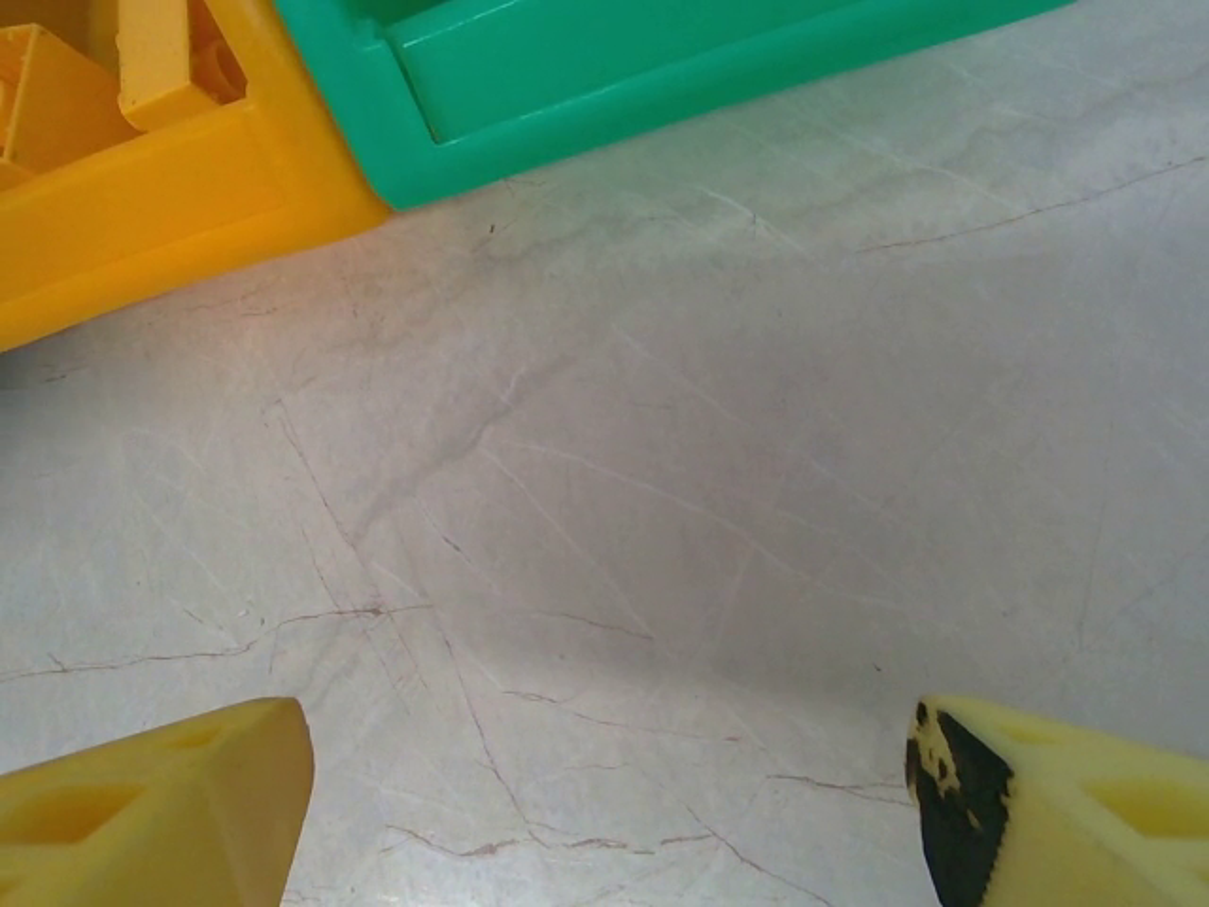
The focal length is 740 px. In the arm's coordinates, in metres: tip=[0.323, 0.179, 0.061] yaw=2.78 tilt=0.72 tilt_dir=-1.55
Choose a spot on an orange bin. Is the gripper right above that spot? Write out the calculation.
Orange bin: pixel (174, 152)
Where the gripper would land: (688, 691)
Error right in the picture ≈ -0.086 m
Error up in the picture ≈ 0.100 m
Picture right, in the arm's axes = (cos(yaw), sin(yaw)) = (cos(2.78), sin(2.78)) = (-0.935, 0.354)
Picture up, in the arm's axes = (-sin(yaw), cos(yaw)) = (-0.354, -0.935)
Move = error right × picture right + error up × picture up = -0.086 × (-0.935, 0.354) + 0.100 × (-0.354, -0.935) = (0.045, -0.124) m
New position = tip + move = (0.323, 0.179) + (0.045, -0.124) = (0.368, 0.055) m
Length of the move = √(0.045² + (-0.124)²) = 0.132 m
Lined up (within 0.02 m)? 0.132 ≥ 0.02, so no
